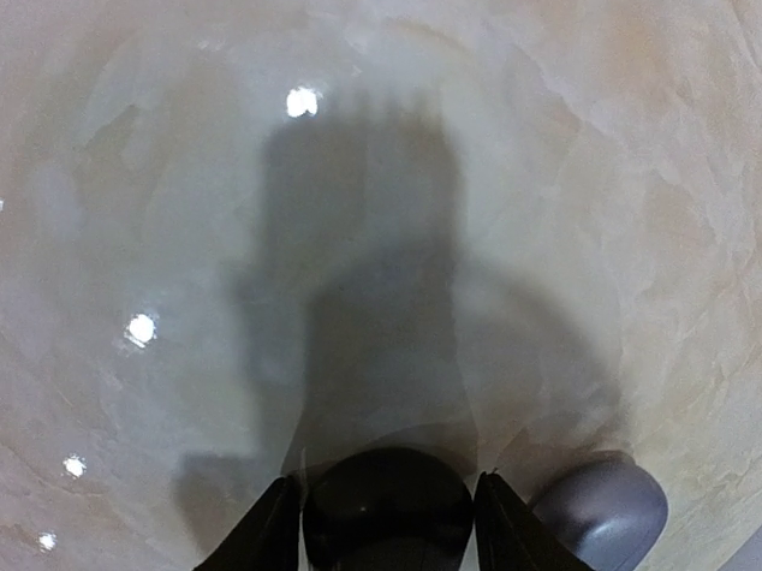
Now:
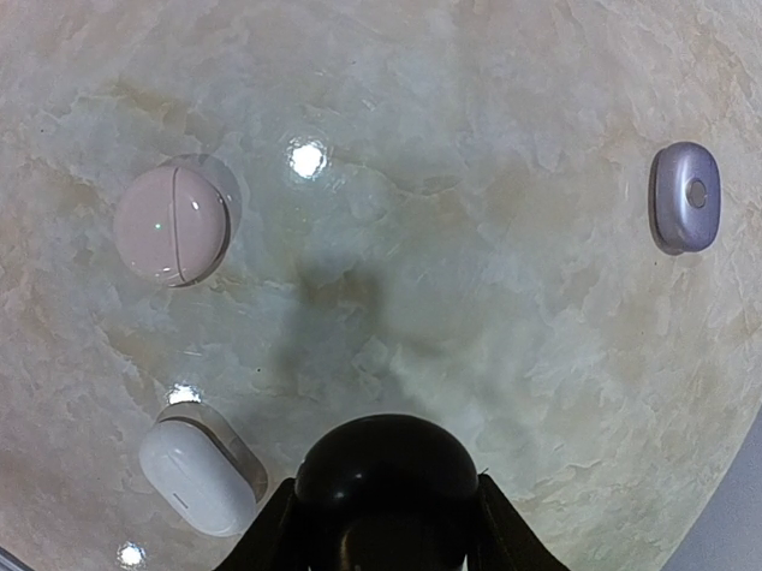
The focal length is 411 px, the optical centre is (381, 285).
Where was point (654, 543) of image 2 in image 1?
out of view
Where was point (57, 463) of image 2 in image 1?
out of view
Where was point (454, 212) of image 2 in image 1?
[110, 518]
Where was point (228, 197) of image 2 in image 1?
out of view
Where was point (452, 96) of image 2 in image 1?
[77, 369]
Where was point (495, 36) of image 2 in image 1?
[168, 231]
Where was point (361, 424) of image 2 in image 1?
on the gripper
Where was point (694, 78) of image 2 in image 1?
[735, 294]
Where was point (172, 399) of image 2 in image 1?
out of view
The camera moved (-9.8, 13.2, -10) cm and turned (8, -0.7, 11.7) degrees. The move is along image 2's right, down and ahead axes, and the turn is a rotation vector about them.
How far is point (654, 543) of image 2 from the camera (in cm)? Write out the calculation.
Match in image 1: out of view, so can't triangulate
Depth by eye ≈ 24.8 cm
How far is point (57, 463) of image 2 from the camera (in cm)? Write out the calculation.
Match in image 1: out of view, so can't triangulate
Depth by eye ≈ 16.7 cm
